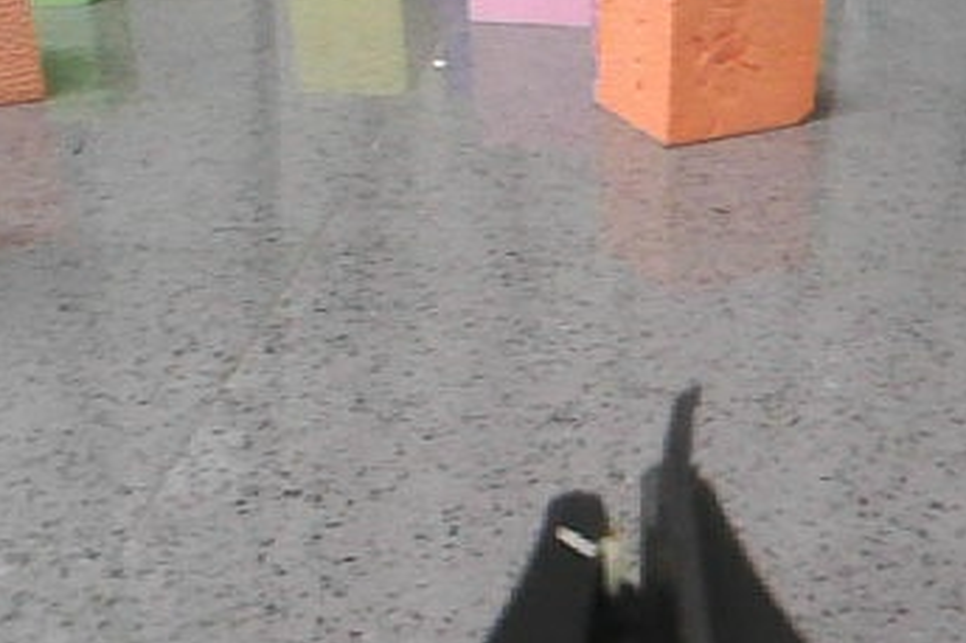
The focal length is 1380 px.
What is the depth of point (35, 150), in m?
0.491
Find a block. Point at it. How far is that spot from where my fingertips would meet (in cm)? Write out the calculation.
Where the fingertips would meet: pixel (644, 593), depth ≈ 11.7 cm
Block: pixel (709, 21), depth ≈ 48.1 cm
Ahead = object depth - fingertip depth = 48.1 - 11.7 = 36.4 cm
Right of the fingertips ≈ 3.2 cm
Down from the fingertips ≈ -9.9 cm
Distance = √(ahead² + right² + down²) = √(36.4² + 3.2² + (-9.9)²) = 37.9 cm
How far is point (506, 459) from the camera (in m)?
0.309
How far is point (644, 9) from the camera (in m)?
0.491
